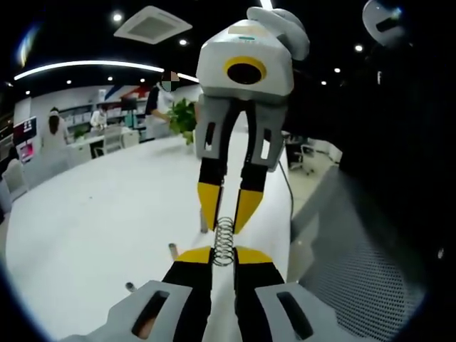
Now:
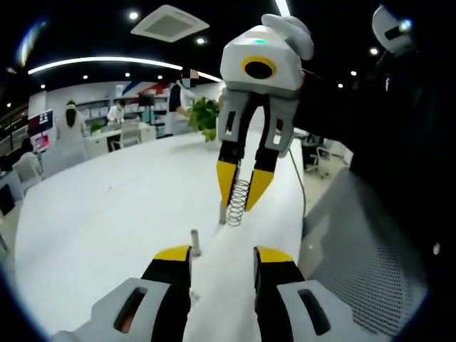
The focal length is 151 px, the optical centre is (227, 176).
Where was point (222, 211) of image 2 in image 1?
[203, 220]
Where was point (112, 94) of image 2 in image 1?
[95, 99]
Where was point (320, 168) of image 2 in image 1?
[305, 165]
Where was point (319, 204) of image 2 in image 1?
[307, 205]
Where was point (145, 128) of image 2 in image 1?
[128, 133]
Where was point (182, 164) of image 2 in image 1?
[163, 169]
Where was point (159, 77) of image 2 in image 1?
[142, 80]
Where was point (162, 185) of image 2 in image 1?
[143, 192]
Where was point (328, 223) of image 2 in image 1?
[317, 225]
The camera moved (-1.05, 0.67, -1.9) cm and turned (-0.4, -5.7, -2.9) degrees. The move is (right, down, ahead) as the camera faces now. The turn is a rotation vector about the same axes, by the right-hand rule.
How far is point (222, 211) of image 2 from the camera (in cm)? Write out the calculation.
In image 1: (203, 220)
Lens distortion: small
Corrected for the turn = (203, 220) rotated by (0.4, 5.7, 2.9) degrees = (216, 217)
Shift in x = 216 - 222 = -6 px, too small to triangulate
Depth by eye ~ 31.1 cm
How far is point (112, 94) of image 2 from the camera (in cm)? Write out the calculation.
In image 1: (95, 99)
Lens distortion: too large to triangulate
Depth by eye ~ 313.9 cm
